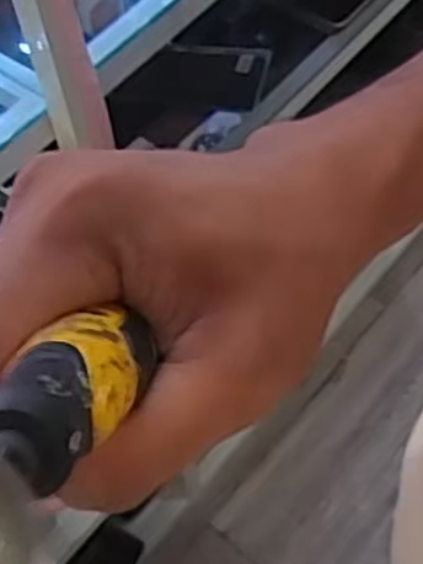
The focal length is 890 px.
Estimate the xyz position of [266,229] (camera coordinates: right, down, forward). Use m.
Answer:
(0.014, -0.013, 0.222)

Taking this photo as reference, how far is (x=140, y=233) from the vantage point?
0.679 feet

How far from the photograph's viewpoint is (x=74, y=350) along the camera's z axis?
7.06 inches

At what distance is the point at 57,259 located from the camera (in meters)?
0.201

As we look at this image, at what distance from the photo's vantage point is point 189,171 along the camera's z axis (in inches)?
8.85

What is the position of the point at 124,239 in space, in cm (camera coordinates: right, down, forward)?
(-2.0, -1.0, 20.6)

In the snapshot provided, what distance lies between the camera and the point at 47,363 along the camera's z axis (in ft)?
0.568

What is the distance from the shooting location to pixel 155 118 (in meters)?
0.938

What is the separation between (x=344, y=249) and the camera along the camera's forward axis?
0.803 feet

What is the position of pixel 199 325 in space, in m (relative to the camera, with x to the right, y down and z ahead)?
(-0.003, 0.010, 0.213)

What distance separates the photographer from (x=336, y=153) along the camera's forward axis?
10.27 inches

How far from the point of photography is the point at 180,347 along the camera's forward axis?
213mm

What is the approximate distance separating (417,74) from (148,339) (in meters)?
0.139
